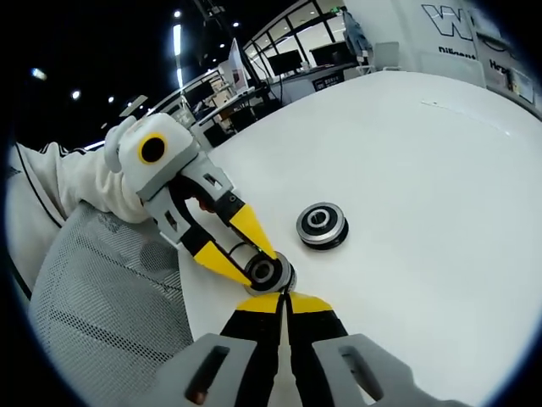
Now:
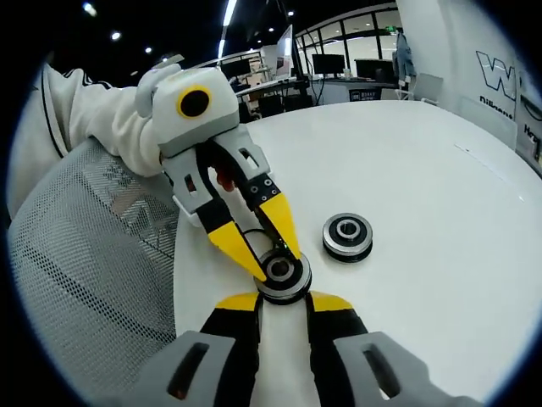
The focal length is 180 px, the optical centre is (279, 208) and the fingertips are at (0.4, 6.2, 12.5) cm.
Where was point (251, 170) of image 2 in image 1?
[216, 191]
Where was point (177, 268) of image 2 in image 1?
[185, 295]
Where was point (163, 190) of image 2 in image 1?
[157, 230]
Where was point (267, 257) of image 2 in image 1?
[251, 264]
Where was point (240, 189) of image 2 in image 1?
[214, 210]
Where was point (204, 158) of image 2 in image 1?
[177, 193]
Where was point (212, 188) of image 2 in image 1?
[190, 217]
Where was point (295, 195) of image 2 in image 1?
[269, 200]
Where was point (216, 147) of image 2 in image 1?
[184, 180]
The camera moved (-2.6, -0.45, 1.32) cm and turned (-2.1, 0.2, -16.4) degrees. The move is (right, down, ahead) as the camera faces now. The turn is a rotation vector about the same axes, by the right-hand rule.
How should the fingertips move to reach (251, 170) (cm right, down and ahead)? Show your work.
Same point in image 1: (216, 191)
Lens distortion: small
Corrected for the turn = (216, 191) rotated by (2.1, -0.2, 16.4) degrees = (223, 167)
Shift in x = 223 - 251 = -28 px
Pixels from centre = 223 - 279 = -56 px
Depth = (focal length * move right - pixels from centre * move ahead) / shift = (180 * (-2.6) - (-56) * 1.32) / (-28) = (-468 - (-73.92)) / (-28) = -394.08 / (-28) = 14.1 cm
Right of the camera ≈ -2.3 cm
Down from the camera ≈ -3.1 cm
From the fingertips = (right, down, depth) - fingertips = (-2.3, -3.1, 14.1) - (0.4, 6.2, 12.5) = (-2.7, -9.3, 1.6) cm
Would the fingertips close on that exact spot? no
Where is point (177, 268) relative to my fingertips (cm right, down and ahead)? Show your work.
Same point in image 1: (185, 295)
Lens distortion: too large to triangulate
Depth ≈ 15.9 cm
Right of the camera ≈ -10.7 cm
Down from the camera ≈ 6.3 cm
From the fingertips = (right, down, depth) - fingertips = (-10.7, 6.3, 15.9) - (0.4, 6.2, 12.5) = (-11.1, 0.1, 3.4) cm
Would the fingertips close on that exact spot? no
